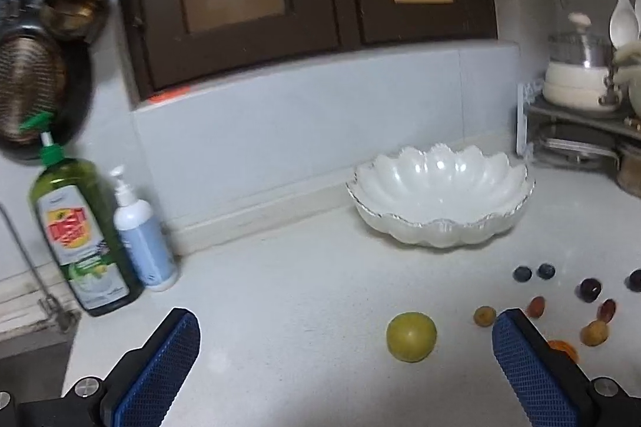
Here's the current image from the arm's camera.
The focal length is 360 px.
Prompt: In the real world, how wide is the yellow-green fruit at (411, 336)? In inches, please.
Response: 1.9

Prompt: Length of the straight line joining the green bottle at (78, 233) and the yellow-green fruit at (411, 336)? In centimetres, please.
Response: 42.4

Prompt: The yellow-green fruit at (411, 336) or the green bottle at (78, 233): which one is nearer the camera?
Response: yellow-green fruit

